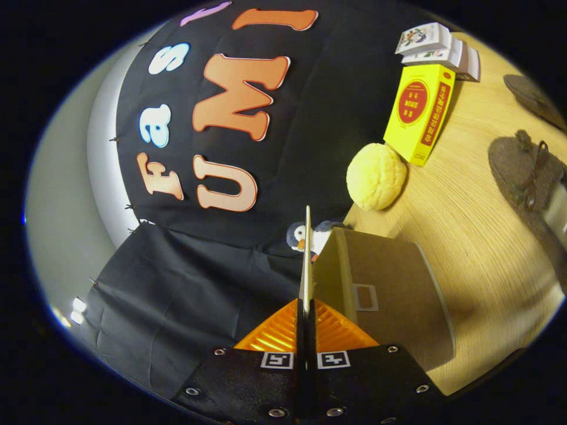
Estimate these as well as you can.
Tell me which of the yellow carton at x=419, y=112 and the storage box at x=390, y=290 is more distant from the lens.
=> Probably the yellow carton.
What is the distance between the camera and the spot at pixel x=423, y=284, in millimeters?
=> That's 193 mm.
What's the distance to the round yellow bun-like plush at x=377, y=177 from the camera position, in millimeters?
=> Depth: 358 mm.
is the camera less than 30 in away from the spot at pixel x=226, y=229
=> No.
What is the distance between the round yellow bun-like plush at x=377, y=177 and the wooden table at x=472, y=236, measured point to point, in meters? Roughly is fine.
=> Somewhere around 0.24 m.
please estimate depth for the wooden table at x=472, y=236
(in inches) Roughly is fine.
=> It's roughly 6 in from the lens.
